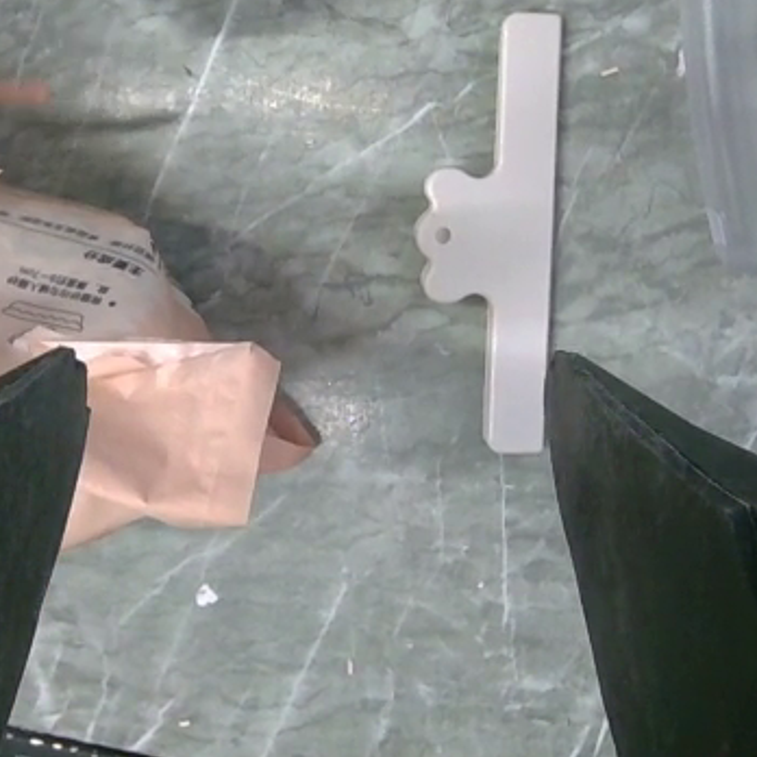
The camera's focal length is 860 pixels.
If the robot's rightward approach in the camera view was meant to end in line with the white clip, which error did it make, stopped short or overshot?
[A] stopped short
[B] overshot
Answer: [A] stopped short
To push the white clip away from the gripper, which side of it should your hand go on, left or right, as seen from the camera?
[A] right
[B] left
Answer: [B] left
